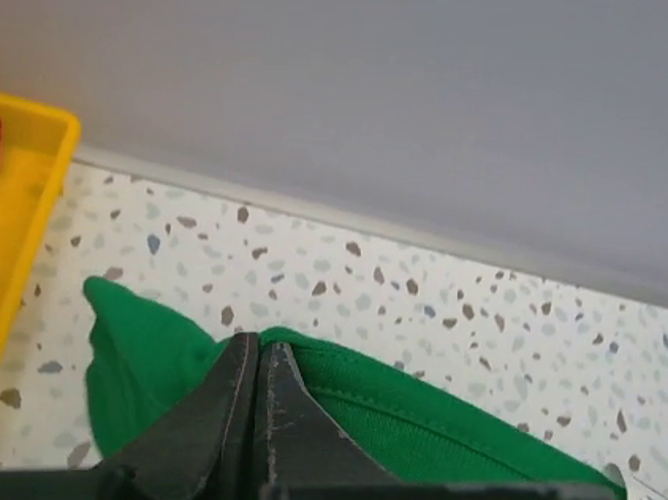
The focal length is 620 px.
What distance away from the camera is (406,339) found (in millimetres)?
658

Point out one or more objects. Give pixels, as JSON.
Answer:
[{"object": "green hem", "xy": [444, 416]}, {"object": "yellow tray", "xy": [15, 227]}]

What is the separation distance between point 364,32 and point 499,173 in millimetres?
232

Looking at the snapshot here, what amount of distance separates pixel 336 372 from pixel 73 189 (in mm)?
528

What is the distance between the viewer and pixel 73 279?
55.8 cm

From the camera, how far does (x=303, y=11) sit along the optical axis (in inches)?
19.49

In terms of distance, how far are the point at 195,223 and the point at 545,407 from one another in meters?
0.423

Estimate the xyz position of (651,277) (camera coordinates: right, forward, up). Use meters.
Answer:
(0.412, 0.825, -0.036)

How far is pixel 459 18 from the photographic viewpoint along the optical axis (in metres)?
0.496

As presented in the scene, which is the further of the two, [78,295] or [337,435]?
[78,295]

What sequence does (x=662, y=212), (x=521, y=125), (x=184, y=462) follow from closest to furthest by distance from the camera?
1. (x=184, y=462)
2. (x=521, y=125)
3. (x=662, y=212)

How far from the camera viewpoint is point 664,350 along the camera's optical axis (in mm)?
786

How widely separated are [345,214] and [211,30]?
269mm

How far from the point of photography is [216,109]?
59.3 centimetres

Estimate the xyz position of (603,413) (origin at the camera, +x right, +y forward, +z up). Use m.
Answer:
(0.301, 0.706, -0.183)

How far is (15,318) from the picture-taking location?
523 mm

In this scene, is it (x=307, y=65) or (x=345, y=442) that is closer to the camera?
(x=345, y=442)

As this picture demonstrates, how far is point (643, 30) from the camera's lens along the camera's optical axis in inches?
19.68
